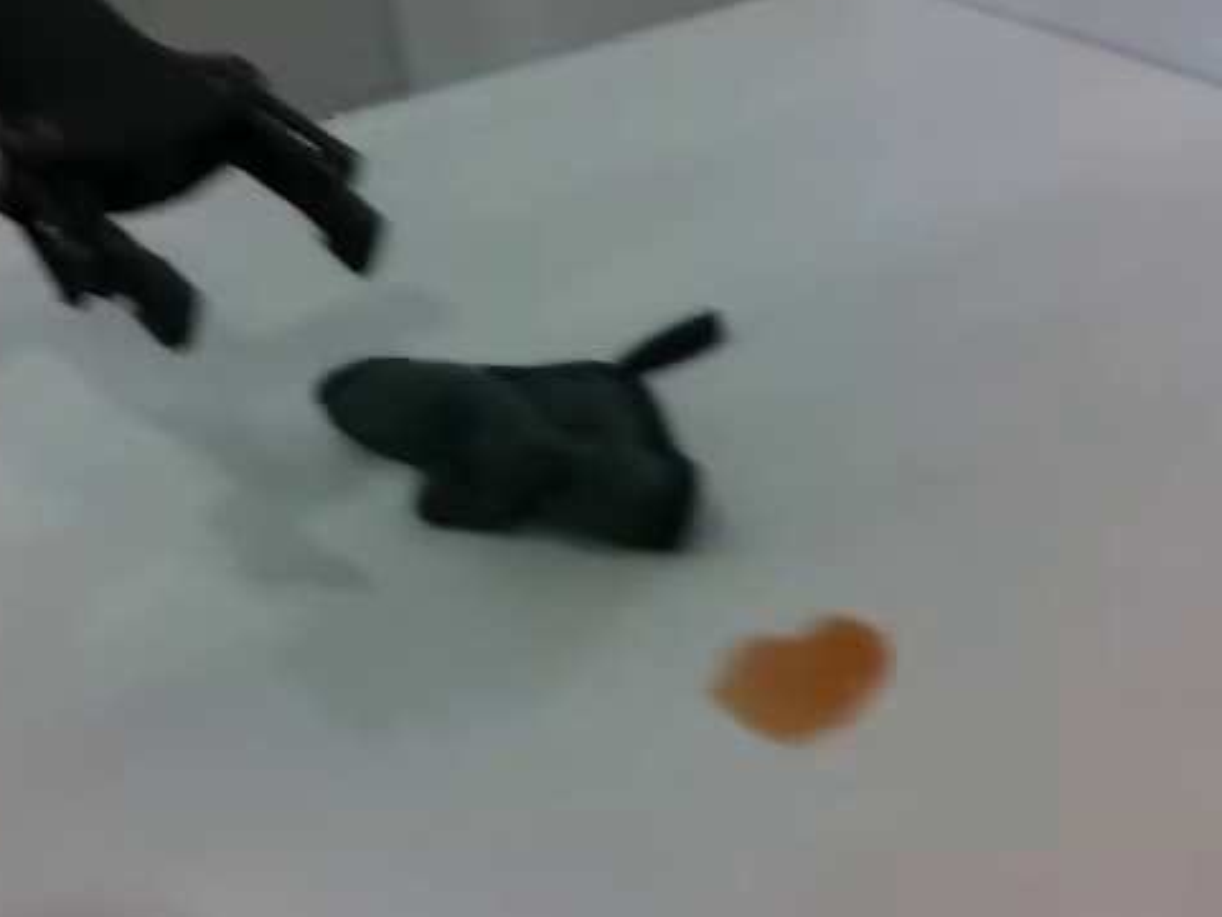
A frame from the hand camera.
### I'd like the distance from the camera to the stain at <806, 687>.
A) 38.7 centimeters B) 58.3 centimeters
A) 38.7 centimeters

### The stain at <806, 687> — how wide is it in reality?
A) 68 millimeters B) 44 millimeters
B) 44 millimeters

